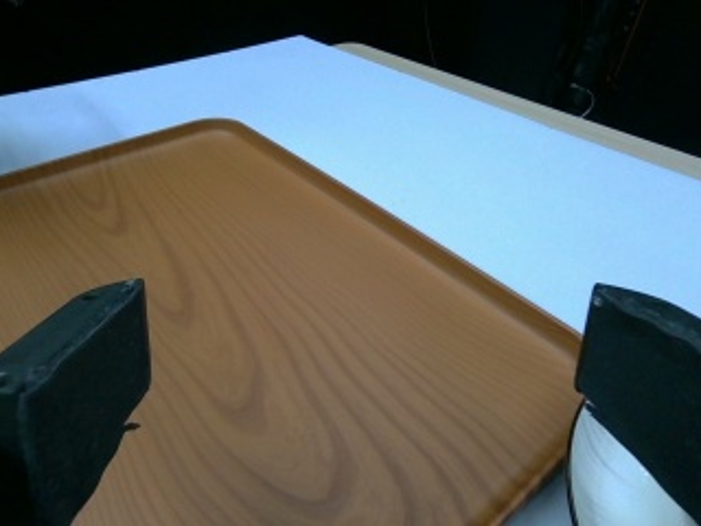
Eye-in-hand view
nearer item, the spot at column 677, row 189 vs the spot at column 697, row 481 = The spot at column 697, row 481.
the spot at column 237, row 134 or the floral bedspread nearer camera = Not in frame.
tray pixel = column 213, row 296
